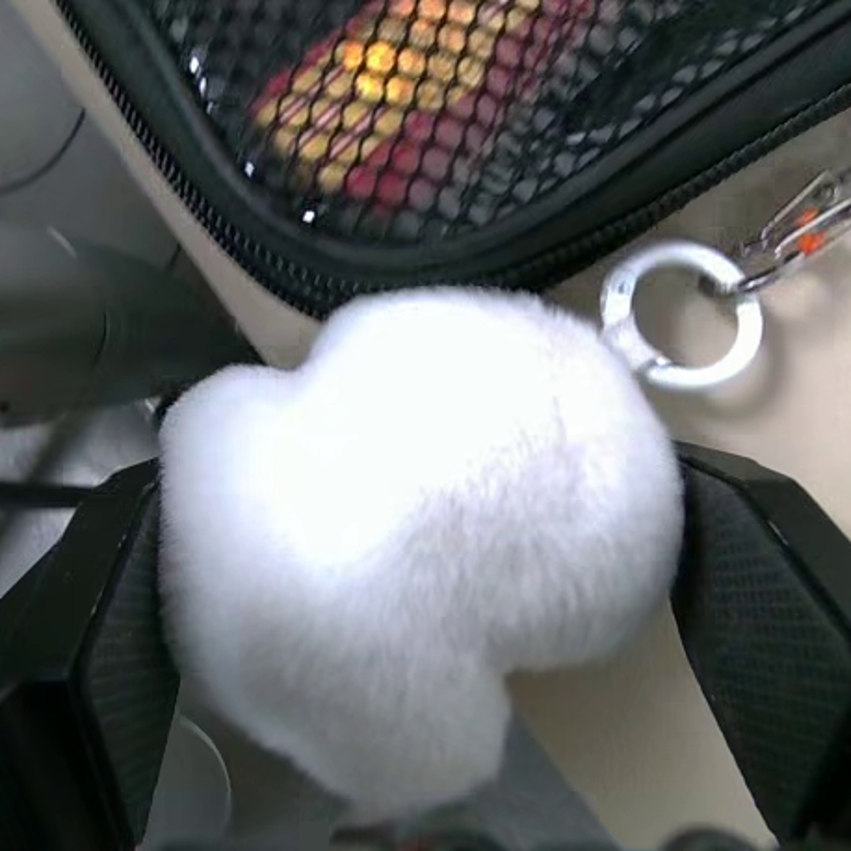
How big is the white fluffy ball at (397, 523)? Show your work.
Real span ≈ 6.0 cm
Edges: (216, 711), (590, 325)
Apparent span = √((590 - 216)² + (711 - 325)²) = 537 px
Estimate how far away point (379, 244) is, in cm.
10.0
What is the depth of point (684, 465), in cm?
8.5
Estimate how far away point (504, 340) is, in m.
0.081
